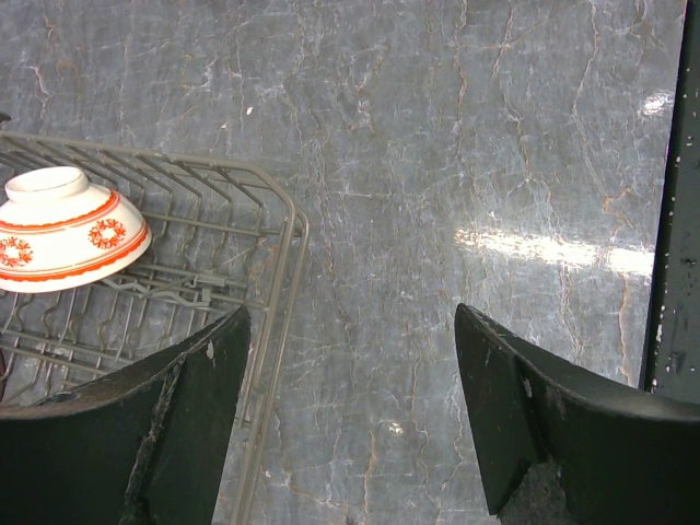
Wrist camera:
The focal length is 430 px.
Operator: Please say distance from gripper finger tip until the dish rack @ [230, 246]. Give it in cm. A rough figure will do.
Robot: 25
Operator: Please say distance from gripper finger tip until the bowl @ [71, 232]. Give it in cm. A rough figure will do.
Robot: 24
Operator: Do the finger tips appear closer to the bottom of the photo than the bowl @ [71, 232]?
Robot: yes
